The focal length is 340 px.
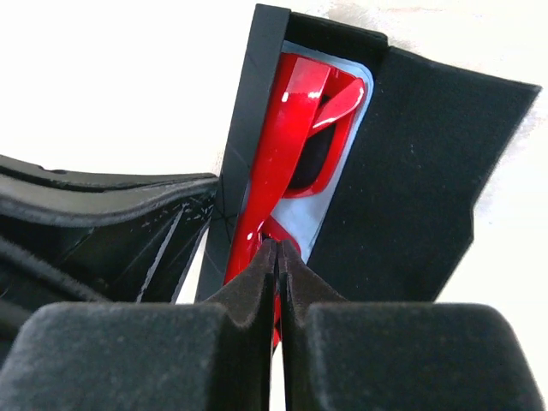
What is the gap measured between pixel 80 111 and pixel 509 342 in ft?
0.759

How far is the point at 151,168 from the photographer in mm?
197

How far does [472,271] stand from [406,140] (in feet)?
0.234

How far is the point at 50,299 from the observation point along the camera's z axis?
0.287 feet

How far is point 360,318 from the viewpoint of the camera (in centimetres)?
3.4

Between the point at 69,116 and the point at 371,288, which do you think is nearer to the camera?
the point at 371,288

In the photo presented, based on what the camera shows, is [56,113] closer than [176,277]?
No

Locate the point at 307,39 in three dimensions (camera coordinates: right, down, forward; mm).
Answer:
(11, -66, 130)

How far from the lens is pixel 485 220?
0.488ft

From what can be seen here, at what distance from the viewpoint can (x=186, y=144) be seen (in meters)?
0.184

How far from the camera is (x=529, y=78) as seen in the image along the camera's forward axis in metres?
0.128

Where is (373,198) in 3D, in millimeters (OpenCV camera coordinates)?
(43, -5, 152)

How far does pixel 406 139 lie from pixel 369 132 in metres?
0.016

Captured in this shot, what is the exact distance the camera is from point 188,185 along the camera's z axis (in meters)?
0.149

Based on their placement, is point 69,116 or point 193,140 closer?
point 193,140

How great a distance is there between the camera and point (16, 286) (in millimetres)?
78

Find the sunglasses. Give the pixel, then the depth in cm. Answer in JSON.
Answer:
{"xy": [287, 128], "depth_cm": 13.5}
